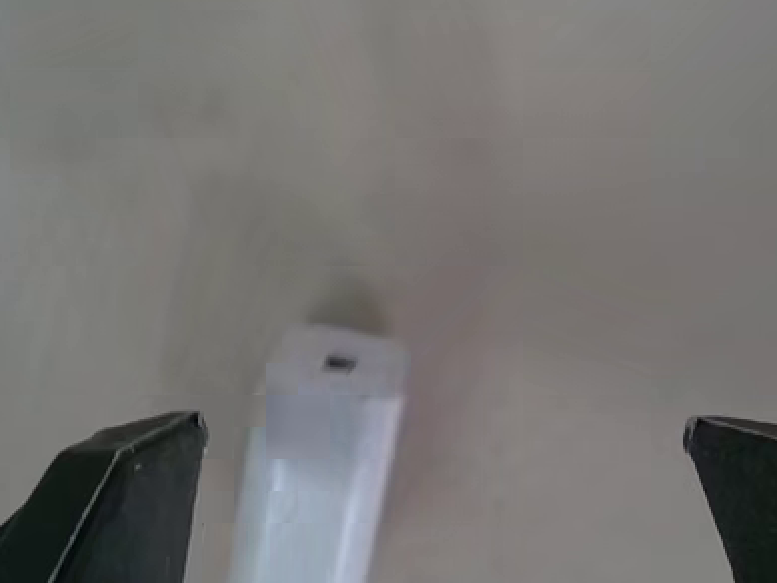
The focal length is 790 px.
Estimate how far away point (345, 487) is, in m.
0.129
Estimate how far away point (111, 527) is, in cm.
7.1
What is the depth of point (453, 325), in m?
0.146
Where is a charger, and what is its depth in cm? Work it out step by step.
Position in the image: (317, 481)
Edges: (244, 473), (383, 501)
Size in pixels = sqrt((383 - 244)^2 + (501 - 473)^2) = 142 px
Actual size ≈ 2.4 cm
Distance = focal length * actual size / size in pixels = 790 * 2.4 / 142 = 13.4 cm
